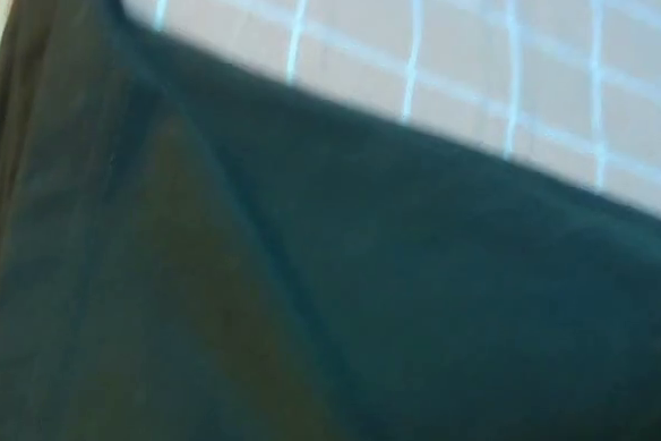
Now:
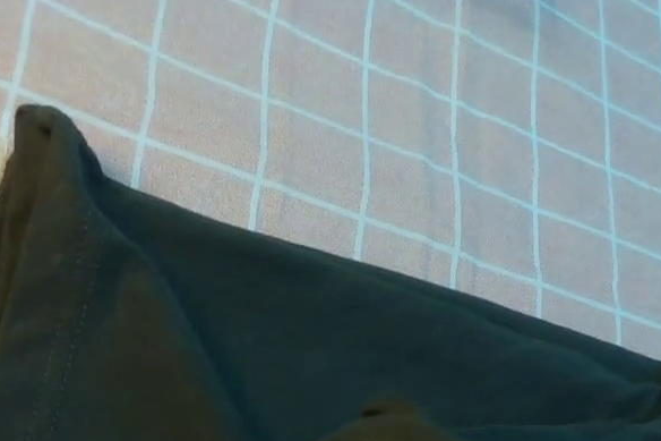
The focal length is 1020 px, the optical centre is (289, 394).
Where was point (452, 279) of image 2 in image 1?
[508, 141]
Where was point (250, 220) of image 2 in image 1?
[289, 66]
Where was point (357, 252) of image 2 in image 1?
[406, 107]
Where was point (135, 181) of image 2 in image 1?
[161, 16]
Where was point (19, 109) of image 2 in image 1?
out of view
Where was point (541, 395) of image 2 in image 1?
[606, 274]
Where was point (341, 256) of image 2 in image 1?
[391, 114]
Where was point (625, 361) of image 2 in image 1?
out of view
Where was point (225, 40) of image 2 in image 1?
out of view
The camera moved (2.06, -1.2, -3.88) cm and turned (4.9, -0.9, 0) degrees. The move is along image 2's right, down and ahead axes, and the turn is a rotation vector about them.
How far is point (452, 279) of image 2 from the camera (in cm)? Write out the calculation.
Same point in image 1: (508, 141)
Lens distortion: small
Corrected for the turn = (508, 141) rotated by (-4.9, 0.9, 0) degrees = (521, 231)
Shift in x = 521 - 452 = 69 px
Pixels from centre = 521 - 289 = 232 px
Depth = (focal length × move right - pixels from centre × move ahead) / shift = (1020 × 2.06 - 232 × (-3.88)) / 69 = (2101.2 - (-900.16)) / 69 = 3001.36 / 69 = 43.5 cm
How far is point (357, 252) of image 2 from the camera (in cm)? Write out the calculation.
Same point in image 1: (406, 107)
Lens distortion: small
Corrected for the turn = (406, 107) rotated by (-4.9, 0.9, 0) degrees = (420, 199)
Shift in x = 420 - 357 = 63 px
Pixels from centre = 420 - 289 = 131 px
Depth = (focal length × move right - pixels from centre × move ahead) / shift = (1020 × 2.06 - 131 × (-3.88)) / 63 = (2101.2 - (-508.28)) / 63 = 2609.48 / 63 = 41.4 cm
